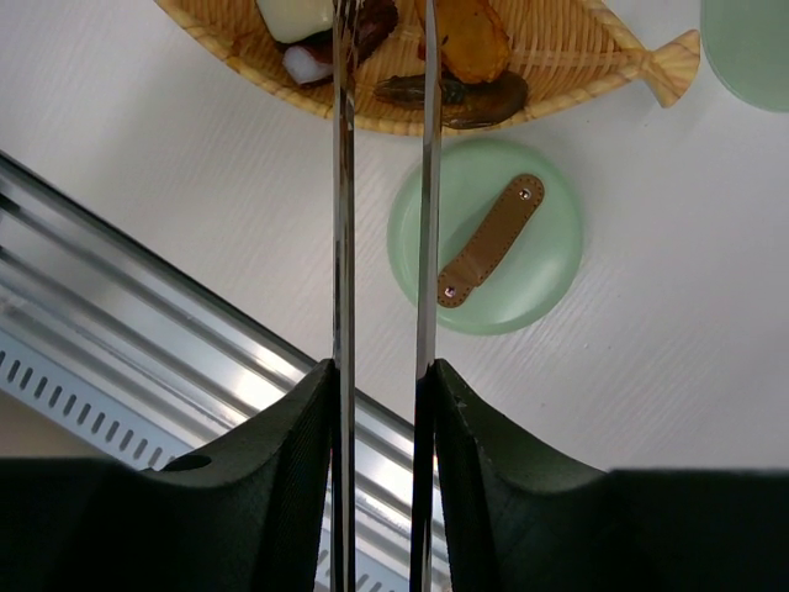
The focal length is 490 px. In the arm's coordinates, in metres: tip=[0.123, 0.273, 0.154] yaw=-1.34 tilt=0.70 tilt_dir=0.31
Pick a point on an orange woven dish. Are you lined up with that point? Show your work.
Orange woven dish: at (573, 52)
Spot straight below the gripper: (402, 293)
Gap right in the image ≈ 0.082 m
Gap up in the image ≈ 0.123 m
Image right, in the arm's axes = (cos(yaw), sin(yaw)) = (cos(-1.34), sin(-1.34)) = (0.229, -0.973)
Image up, in the arm's axes = (-sin(yaw), cos(yaw)) = (0.973, 0.229)
Move = gap right · image right + gap up · image up = 0.082 · (0.229, -0.973) + 0.123 · (0.973, 0.229) = (0.138, -0.052) m
Target = tip + move = (0.123, 0.273) + (0.138, -0.052) = (0.261, 0.221) m
Distance to move = √(0.138² + (-0.052)²) = 0.147 m
Lined up (within 0.02 m)? 0.147 ≥ 0.02, so no
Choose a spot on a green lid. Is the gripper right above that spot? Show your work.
Green lid: at (533, 278)
Spot straight below the gripper: (402, 293)
Gap right in the image ≈ 0.072 m
Gap up in the image ≈ 0.013 m
Image right, in the arm's axes = (cos(yaw), sin(yaw)) = (cos(-1.34), sin(-1.34)) = (0.229, -0.973)
Image up, in the arm's axes = (-sin(yaw), cos(yaw)) = (0.973, 0.229)
Move = gap right · image right + gap up · image up = 0.072 · (0.229, -0.973) + 0.013 · (0.973, 0.229) = (0.029, -0.067) m
Target = tip + move = (0.123, 0.273) + (0.029, -0.067) = (0.152, 0.206) m
Distance to move = √(0.029² + (-0.067)²) = 0.073 m
Lined up (within 0.02 m)? 0.073 ≥ 0.02, so no
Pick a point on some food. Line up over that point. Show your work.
Food: at (475, 42)
Spot straight below the gripper: (402, 293)
Gap right in the image ≈ 0.034 m
Gap up in the image ≈ 0.124 m
Image right, in the arm's axes = (cos(yaw), sin(yaw)) = (cos(-1.34), sin(-1.34)) = (0.229, -0.973)
Image up, in the arm's axes = (-sin(yaw), cos(yaw)) = (0.973, 0.229)
Move = gap right · image right + gap up · image up = 0.034 · (0.229, -0.973) + 0.124 · (0.973, 0.229) = (0.128, -0.005) m
Target = tip + move = (0.123, 0.273) + (0.128, -0.005) = (0.251, 0.268) m
Distance to move = √(0.128² + (-0.005)²) = 0.128 m
Lined up already (within 0.02 m)? 0.128 ≥ 0.02, so no
